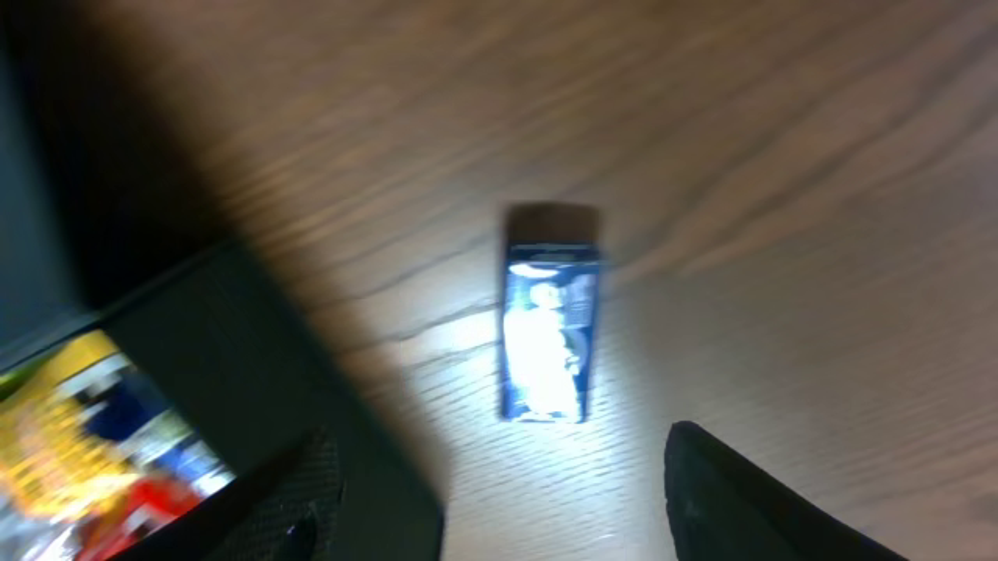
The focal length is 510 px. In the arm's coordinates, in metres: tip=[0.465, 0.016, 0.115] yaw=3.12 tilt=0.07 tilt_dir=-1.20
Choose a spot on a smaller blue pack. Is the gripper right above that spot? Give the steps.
Smaller blue pack: at (552, 270)
Going straight down, the gripper lands at: (502, 272)
Error right in the image ≈ 0.019 m
Error up in the image ≈ 0.001 m
Image right, in the arm's axes = (cos(yaw), sin(yaw)) = (cos(3.12), sin(3.12)) = (-1.000, 0.022)
Image up, in the arm's axes = (-sin(yaw), cos(yaw)) = (-0.022, -1.000)
Move = error right × image right + error up × image up = 0.019 × (-1.000, 0.022) + 0.001 × (-0.022, -1.000) = (-0.019, -0.001) m
Goal = tip + move = (0.465, 0.016) + (-0.019, -0.001) = (0.446, 0.015) m
Distance to move = √((-0.019)² + (-0.001)²) = 0.019 m
Lined up (within 0.02 m)? 0.019 < 0.02, so yes
